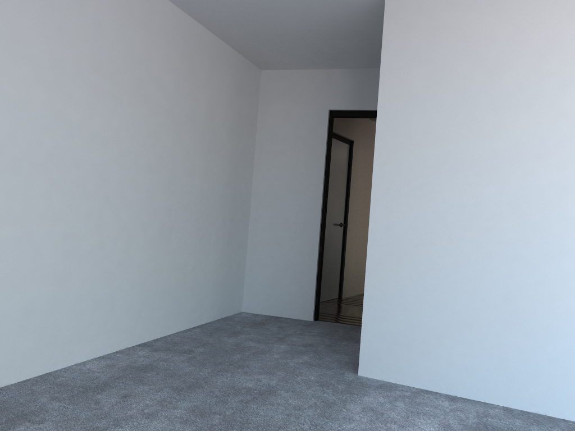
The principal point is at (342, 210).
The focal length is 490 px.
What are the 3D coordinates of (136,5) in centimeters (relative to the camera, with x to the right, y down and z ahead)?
(-137, -136, 329)

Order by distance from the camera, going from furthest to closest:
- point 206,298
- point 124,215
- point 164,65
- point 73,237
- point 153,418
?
point 206,298 > point 164,65 > point 124,215 > point 73,237 > point 153,418

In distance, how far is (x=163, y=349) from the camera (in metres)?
3.44

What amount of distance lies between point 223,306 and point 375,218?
216 cm

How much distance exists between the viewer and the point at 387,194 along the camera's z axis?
3169 millimetres

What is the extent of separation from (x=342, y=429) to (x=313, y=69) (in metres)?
3.62

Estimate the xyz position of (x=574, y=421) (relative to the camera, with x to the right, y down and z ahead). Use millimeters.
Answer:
(1241, 1130, 2641)

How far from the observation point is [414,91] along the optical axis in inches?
123

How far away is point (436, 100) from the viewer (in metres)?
3.07

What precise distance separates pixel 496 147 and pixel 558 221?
0.54 m

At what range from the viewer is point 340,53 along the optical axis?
14.6ft

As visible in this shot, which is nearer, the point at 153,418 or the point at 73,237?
the point at 153,418

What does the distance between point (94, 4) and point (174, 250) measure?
1.80 meters

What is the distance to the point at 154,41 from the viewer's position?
349cm

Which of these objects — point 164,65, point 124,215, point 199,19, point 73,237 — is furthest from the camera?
point 199,19

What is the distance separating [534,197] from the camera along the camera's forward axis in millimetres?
2795

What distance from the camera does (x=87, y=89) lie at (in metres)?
2.94

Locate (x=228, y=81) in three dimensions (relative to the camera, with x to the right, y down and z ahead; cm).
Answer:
(-103, -118, 449)

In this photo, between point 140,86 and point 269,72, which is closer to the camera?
point 140,86

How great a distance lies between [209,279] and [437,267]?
2.26m

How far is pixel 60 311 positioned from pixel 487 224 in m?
2.53

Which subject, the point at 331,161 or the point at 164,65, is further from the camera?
the point at 331,161

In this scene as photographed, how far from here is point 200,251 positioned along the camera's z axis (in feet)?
13.9
